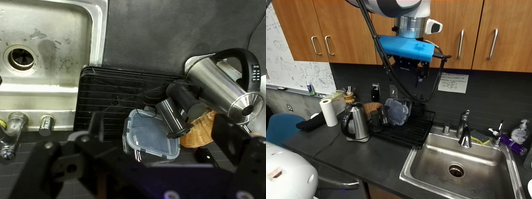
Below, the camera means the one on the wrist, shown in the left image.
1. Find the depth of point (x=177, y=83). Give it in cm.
Estimated at 70.9 cm.
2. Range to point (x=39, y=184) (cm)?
Around 8.0 cm.
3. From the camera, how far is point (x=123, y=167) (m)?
Approximately 0.086 m.
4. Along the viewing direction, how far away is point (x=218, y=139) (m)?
It's 0.154 m away.
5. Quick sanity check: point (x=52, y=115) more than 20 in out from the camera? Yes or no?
Yes.
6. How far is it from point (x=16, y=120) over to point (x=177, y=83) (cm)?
Straight line: 54.6 cm.
